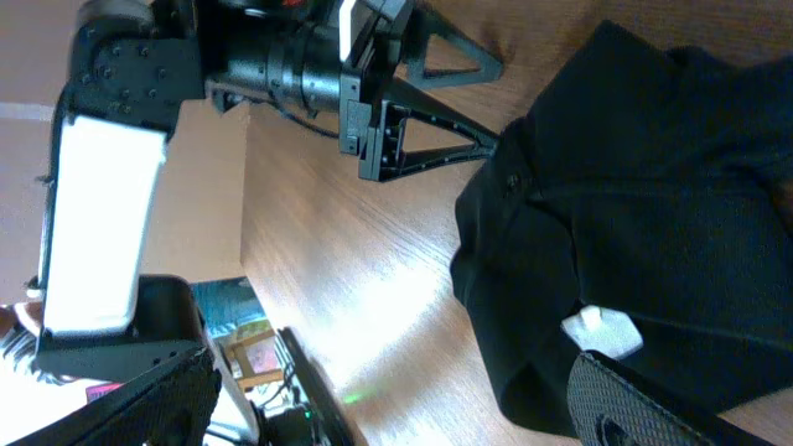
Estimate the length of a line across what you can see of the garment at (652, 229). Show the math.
Real size ≈ 18.8 cm
Edges: (459, 229), (783, 229)
Size in the image = 783 − 459 = 324 px
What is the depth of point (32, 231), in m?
0.79
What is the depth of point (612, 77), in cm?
19.8
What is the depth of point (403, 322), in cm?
45.0
